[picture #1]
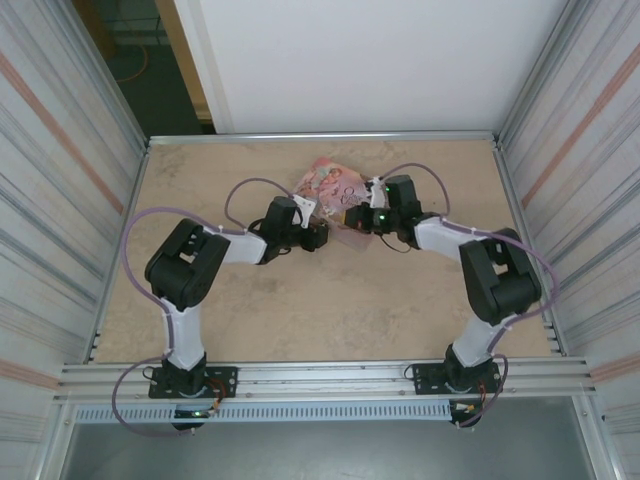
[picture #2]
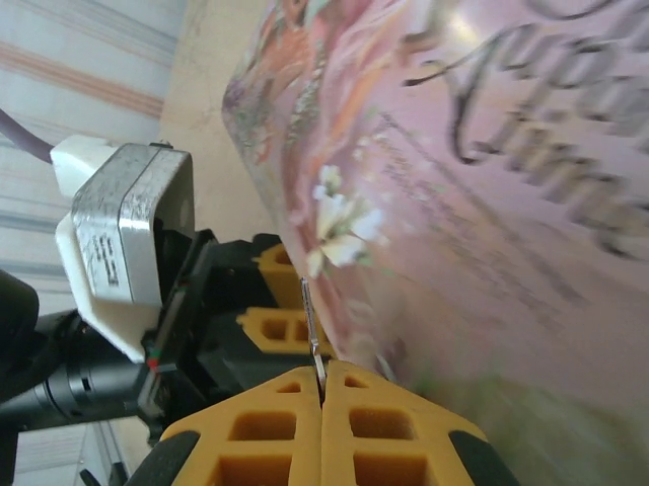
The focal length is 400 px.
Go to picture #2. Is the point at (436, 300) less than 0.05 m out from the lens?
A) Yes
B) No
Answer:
B) No
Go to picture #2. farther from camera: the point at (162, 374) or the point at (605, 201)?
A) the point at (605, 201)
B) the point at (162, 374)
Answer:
B) the point at (162, 374)
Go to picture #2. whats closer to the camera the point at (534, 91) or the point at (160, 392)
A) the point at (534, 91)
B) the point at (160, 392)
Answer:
A) the point at (534, 91)
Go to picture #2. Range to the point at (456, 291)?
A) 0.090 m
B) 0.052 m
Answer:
A) 0.090 m
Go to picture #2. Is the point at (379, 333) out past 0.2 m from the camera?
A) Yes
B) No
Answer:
B) No
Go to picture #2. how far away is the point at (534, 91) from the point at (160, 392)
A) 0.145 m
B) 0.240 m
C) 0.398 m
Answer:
A) 0.145 m
